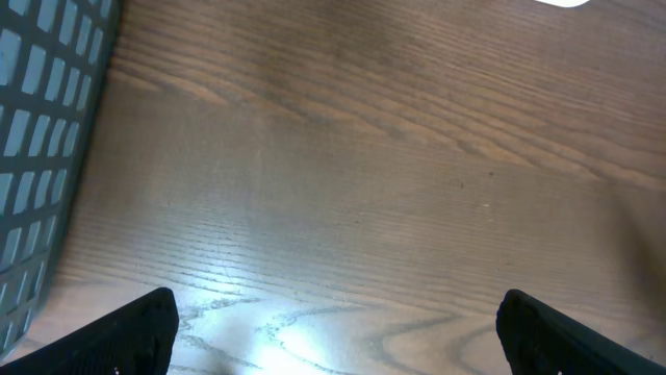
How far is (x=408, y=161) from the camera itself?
0.360 metres

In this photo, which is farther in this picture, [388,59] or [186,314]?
[388,59]

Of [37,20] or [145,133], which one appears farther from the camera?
[145,133]

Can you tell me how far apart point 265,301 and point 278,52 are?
24.5cm

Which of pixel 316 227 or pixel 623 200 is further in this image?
pixel 623 200

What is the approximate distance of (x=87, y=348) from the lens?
65 millimetres

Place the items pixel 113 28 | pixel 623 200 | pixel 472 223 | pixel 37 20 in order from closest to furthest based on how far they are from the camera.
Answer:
pixel 37 20, pixel 113 28, pixel 472 223, pixel 623 200

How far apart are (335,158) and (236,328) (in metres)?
0.196

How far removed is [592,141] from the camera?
40.6 cm

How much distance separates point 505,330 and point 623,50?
48.5 centimetres

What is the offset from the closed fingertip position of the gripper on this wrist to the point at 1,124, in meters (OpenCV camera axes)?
(-0.179, -0.068, 0.086)

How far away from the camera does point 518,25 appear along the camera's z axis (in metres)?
0.378

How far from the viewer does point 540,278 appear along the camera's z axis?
0.401 metres

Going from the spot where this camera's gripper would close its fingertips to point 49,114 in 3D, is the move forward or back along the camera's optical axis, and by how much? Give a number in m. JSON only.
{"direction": "forward", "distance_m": 0.129}

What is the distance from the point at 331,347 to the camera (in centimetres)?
35.4

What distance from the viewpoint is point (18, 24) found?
0.569 ft

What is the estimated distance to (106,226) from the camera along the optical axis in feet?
1.002

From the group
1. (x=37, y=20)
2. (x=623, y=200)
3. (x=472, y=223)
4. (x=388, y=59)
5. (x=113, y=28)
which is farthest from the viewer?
(x=623, y=200)

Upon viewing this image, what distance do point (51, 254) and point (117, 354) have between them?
29.1cm

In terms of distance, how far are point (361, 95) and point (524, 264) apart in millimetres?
274

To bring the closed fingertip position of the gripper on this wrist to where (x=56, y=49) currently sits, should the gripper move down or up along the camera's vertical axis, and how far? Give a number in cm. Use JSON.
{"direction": "up", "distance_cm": 12.2}

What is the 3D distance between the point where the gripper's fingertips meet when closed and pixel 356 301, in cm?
27.7

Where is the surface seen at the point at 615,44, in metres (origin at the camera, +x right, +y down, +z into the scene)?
(0.340, -0.174, 0.405)

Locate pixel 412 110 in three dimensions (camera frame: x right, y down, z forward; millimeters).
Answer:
(82, -82, 357)

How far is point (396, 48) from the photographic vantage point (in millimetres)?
350

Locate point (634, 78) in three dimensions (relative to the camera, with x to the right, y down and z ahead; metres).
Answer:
(0.370, -0.135, 0.413)

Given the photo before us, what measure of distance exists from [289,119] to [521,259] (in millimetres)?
311
